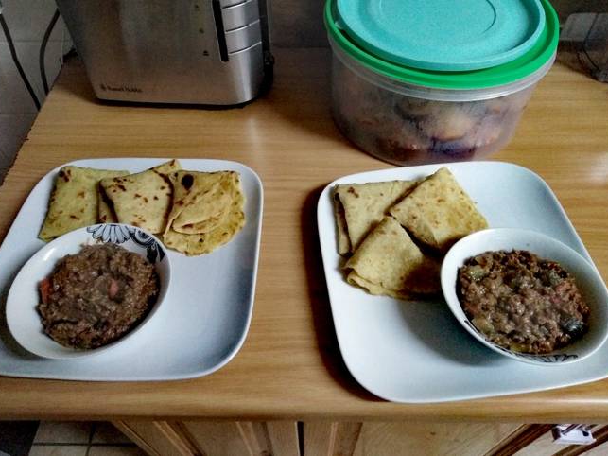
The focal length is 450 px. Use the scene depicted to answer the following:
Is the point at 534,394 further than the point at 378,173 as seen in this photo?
No

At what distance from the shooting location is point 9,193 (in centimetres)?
71

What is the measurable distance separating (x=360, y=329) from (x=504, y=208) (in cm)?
32

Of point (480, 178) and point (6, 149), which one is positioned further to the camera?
point (6, 149)

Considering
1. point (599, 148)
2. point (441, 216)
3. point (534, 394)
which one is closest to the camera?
point (534, 394)

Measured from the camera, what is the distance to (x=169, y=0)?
682 mm

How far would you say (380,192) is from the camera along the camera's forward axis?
2.24 feet

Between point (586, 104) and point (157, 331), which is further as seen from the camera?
point (586, 104)

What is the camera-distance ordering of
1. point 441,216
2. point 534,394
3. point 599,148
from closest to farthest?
point 534,394 < point 441,216 < point 599,148

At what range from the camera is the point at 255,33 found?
2.49 feet

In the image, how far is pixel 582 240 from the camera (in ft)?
2.15

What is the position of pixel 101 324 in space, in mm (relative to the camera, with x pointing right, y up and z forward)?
(-244, -116, 545)

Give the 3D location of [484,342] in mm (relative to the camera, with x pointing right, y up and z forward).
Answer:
(199, -126, 494)

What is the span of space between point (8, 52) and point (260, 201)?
0.84 metres

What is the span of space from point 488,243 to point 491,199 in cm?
13

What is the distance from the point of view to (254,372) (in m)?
0.54

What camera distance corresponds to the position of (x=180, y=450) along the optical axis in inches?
34.9

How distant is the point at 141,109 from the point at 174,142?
0.40ft

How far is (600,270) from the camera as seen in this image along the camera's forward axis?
62 centimetres

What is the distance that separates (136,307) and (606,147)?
81 cm

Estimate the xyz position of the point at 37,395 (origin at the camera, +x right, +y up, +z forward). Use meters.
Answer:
(-0.30, -0.19, 0.51)

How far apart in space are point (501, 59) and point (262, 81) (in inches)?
16.5

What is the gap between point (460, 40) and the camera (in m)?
0.66
